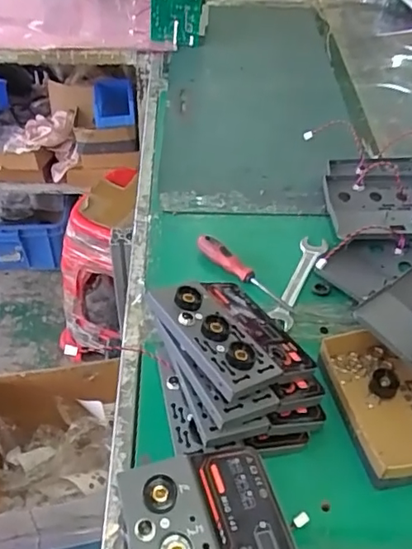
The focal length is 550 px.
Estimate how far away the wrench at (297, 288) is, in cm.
78.0
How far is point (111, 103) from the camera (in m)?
1.486
